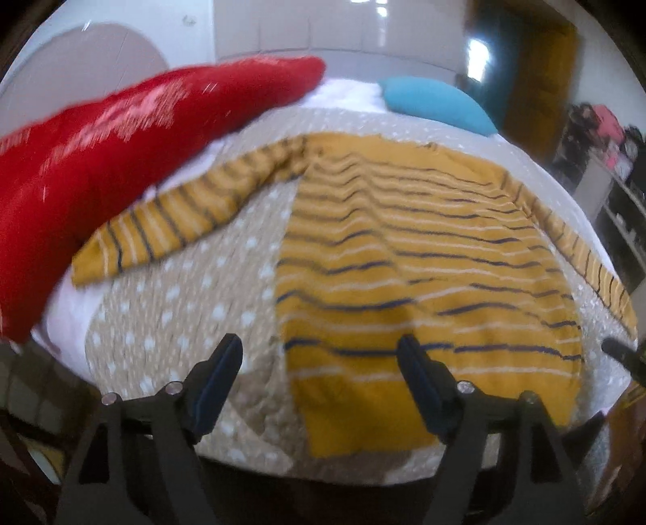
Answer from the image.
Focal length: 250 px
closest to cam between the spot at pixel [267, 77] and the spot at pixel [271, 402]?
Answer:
The spot at pixel [271, 402].
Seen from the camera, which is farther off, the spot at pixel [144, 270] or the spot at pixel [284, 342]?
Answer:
The spot at pixel [144, 270].
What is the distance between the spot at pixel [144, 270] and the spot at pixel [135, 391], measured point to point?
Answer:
About 14 centimeters.
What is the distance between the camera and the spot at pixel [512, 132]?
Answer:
About 218 centimeters.
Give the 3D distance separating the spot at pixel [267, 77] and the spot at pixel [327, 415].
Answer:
About 79 centimeters.
